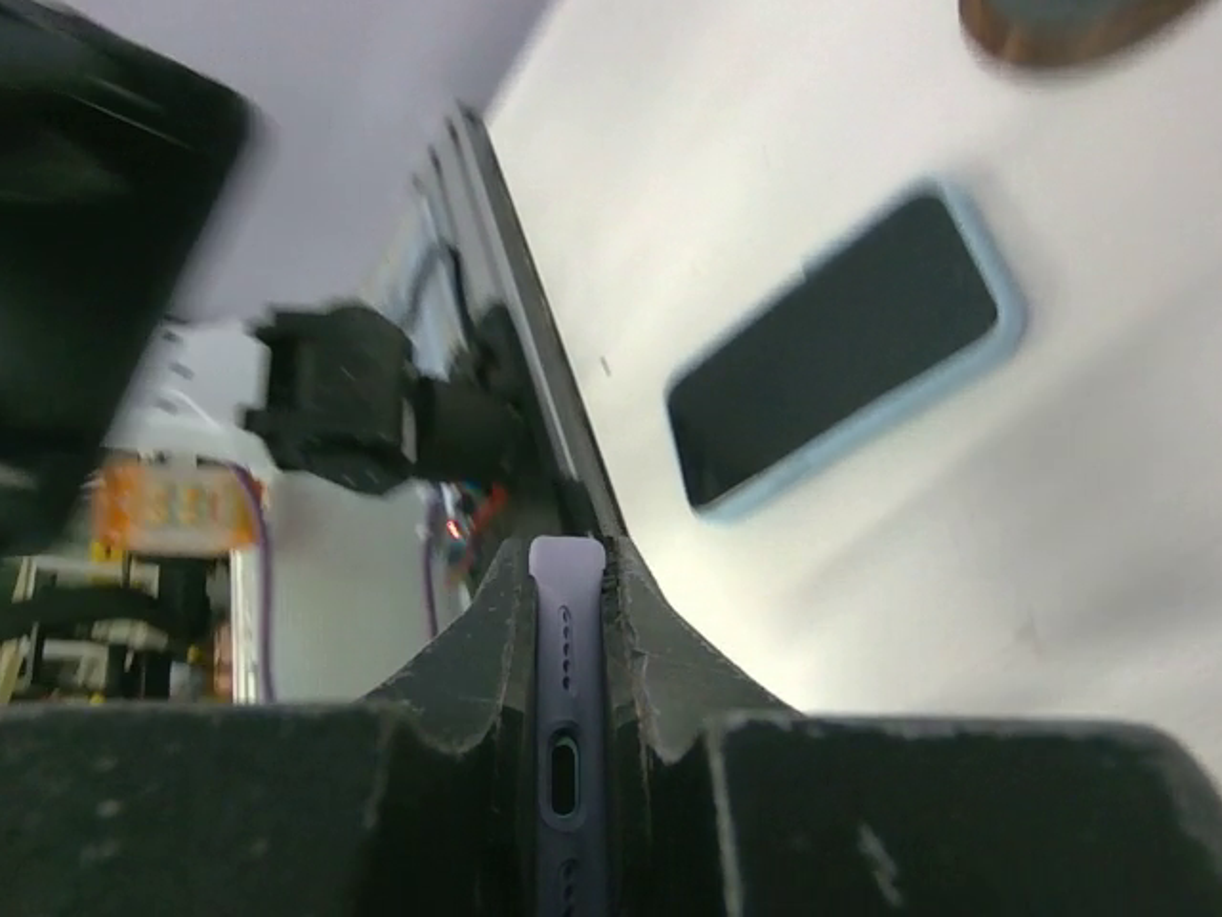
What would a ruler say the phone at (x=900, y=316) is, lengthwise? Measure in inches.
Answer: Approximately 5.8 in.
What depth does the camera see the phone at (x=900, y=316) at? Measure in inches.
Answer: Approximately 11.3 in.
